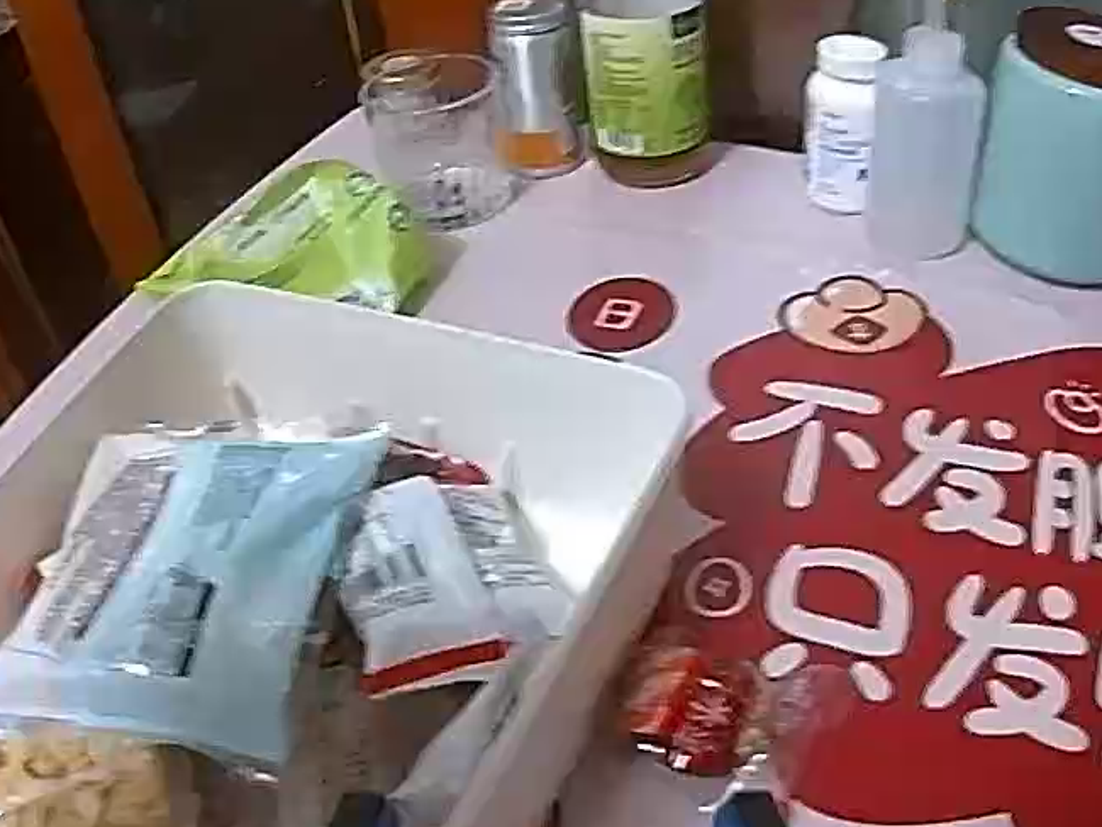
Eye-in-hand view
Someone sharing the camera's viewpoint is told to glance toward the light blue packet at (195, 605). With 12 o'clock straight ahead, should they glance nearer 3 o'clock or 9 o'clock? 9 o'clock.
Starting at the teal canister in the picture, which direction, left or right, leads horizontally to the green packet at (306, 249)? Left.
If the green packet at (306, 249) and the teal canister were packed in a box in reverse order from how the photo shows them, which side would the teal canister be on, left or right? Left.
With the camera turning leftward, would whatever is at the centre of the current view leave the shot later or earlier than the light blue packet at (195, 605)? Earlier.
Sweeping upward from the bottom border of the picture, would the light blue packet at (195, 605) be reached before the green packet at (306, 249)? Yes.
